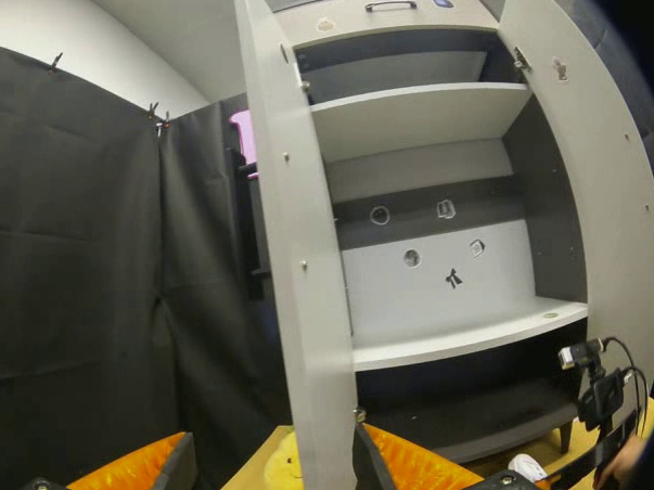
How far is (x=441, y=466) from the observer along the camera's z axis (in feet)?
0.29

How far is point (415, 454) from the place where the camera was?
0.327 feet

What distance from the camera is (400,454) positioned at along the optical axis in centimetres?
10.2

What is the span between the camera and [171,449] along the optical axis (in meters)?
0.10
